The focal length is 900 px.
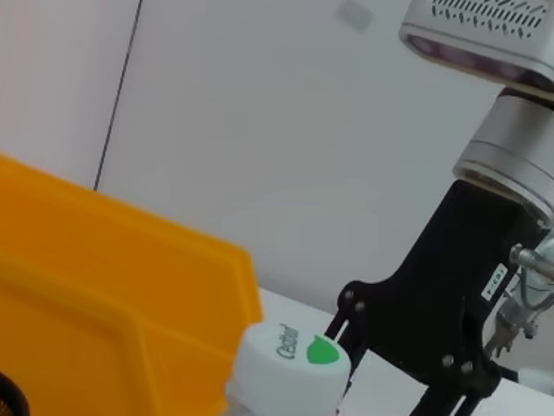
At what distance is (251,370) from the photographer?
0.241 metres

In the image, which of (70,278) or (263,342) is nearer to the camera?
(263,342)

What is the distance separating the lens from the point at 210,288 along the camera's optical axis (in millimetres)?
529

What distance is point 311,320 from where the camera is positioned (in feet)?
2.640

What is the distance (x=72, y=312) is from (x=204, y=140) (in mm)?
474

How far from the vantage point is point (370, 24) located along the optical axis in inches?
31.73

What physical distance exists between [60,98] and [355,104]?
260mm

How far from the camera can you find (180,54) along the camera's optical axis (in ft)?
2.814

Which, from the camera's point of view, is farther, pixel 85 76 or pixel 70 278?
pixel 85 76

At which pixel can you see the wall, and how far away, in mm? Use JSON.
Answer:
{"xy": [318, 69], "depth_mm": 826}

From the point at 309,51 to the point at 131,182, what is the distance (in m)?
0.221

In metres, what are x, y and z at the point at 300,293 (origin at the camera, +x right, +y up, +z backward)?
(0.023, -0.083, -0.872)

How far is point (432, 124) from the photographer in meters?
0.808

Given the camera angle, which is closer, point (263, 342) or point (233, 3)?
point (263, 342)

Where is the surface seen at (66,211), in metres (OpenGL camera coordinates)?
(-0.128, -0.002, -0.553)

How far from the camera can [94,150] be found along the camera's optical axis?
0.872 meters

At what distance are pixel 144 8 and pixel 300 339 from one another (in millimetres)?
659

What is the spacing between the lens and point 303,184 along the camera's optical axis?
85.1 cm
